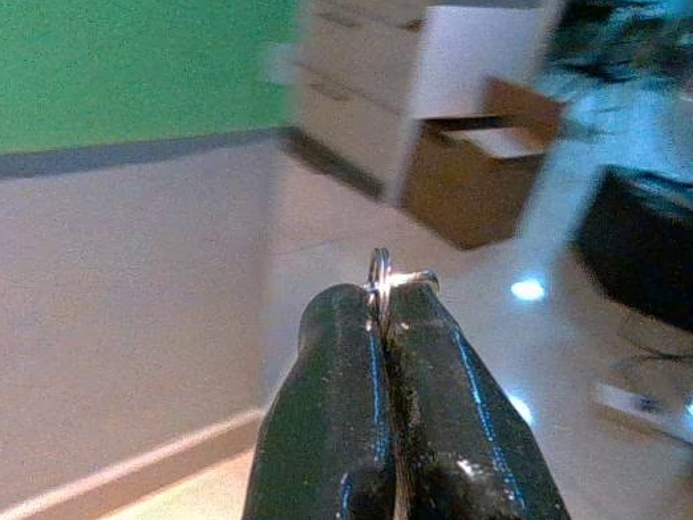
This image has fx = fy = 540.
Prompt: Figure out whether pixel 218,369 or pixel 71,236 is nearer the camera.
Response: Pixel 71,236

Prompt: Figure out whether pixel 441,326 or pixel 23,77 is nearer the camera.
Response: Pixel 441,326

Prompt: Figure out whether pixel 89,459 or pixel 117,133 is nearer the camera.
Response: Pixel 117,133

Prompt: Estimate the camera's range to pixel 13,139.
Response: 47.5 cm

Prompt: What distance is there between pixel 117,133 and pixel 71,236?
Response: 12.0 cm

